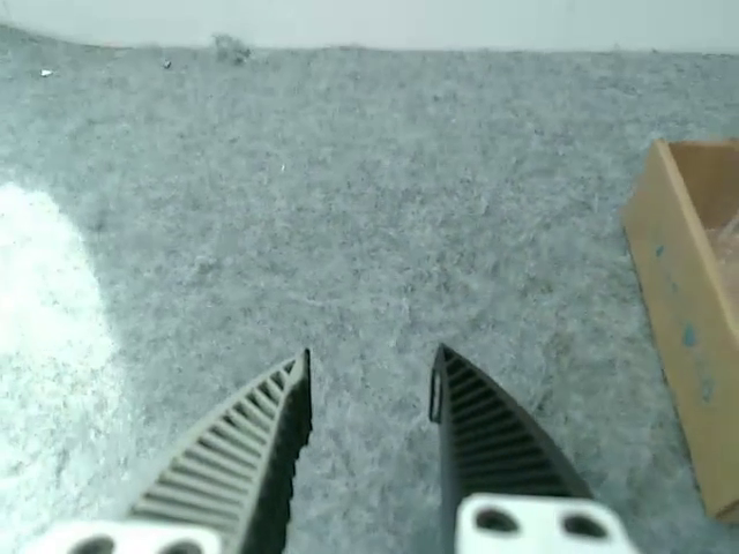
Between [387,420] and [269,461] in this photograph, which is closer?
[269,461]

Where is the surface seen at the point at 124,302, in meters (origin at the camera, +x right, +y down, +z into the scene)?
(-0.109, 0.009, 0.233)

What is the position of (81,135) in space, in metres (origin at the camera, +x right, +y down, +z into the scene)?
(-0.171, -0.087, 0.311)

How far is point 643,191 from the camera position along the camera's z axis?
23.2 centimetres

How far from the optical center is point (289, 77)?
340 millimetres

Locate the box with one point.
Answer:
(693, 335)

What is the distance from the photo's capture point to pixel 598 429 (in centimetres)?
18.9

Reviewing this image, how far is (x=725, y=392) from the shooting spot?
0.165m

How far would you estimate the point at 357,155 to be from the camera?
0.921ft

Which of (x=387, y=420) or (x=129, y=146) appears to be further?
(x=129, y=146)

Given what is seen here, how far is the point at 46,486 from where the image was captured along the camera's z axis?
0.189 metres

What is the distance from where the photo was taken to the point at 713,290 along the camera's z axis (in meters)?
0.176

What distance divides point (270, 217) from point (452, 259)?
3.59 inches

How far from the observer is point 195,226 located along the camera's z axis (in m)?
0.257

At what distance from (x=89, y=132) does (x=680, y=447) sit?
339mm

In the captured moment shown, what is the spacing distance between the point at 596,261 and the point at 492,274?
4.7 centimetres

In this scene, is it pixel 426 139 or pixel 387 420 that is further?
pixel 426 139

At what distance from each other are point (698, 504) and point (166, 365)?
200mm
